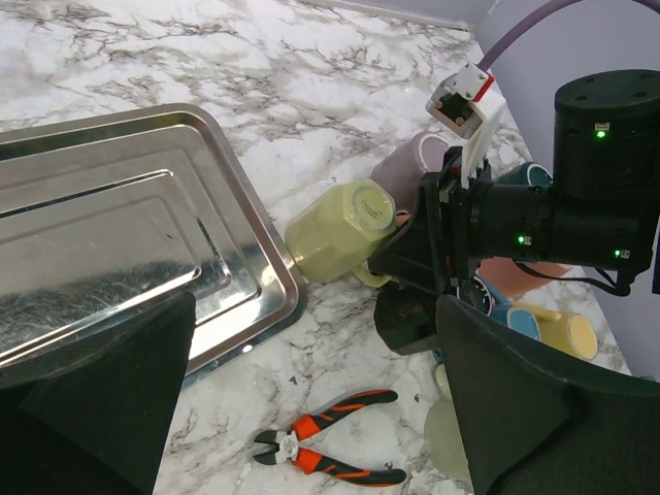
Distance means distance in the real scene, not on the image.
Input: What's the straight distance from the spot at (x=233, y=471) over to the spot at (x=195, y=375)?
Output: 8.8 centimetres
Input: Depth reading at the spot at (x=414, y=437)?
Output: 44.0 centimetres
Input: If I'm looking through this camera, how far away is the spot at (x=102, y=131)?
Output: 37.8 centimetres
